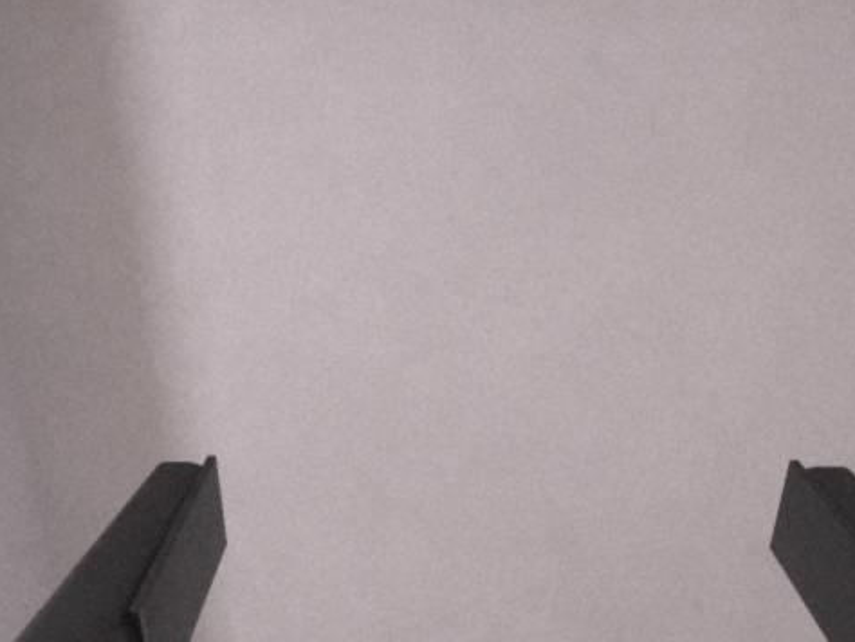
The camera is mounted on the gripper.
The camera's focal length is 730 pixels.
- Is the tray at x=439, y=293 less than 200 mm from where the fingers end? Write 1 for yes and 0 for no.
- 1
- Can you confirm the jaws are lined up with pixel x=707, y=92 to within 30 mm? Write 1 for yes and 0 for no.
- 0
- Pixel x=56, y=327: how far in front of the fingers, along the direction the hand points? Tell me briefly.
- About 118 mm.
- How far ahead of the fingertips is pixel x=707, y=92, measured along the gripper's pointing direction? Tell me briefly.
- Still 106 mm.
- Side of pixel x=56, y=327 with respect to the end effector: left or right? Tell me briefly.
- Left for pixel x=56, y=327.
